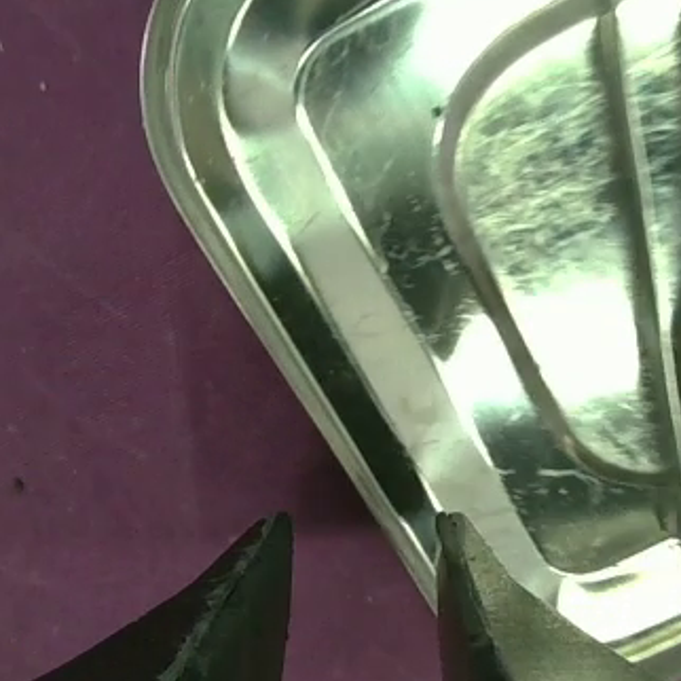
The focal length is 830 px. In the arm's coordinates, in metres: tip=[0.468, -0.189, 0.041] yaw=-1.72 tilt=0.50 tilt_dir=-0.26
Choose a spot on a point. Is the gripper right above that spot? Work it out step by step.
Point: pixel (663, 295)
Spot straight below the gripper: (364, 491)
Offset right in the image ≈ 0.056 m
Offset up in the image ≈ 0.039 m
Image right, in the arm's axes = (cos(yaw), sin(yaw)) = (cos(-1.72), sin(-1.72)) = (-0.149, -0.989)
Image up, in the arm's axes = (-sin(yaw), cos(yaw)) = (0.989, -0.149)
Move = offset right × image right + offset up × image up = 0.056 × (-0.149, -0.989) + 0.039 × (0.989, -0.149) = (0.030, -0.061) m
Target = tip + move = (0.468, -0.189) + (0.030, -0.061) = (0.498, -0.250) m
Distance to move = √(0.030² + (-0.061)²) = 0.068 m
Lined up (within 0.02 m)? 0.068 ≥ 0.02, so no
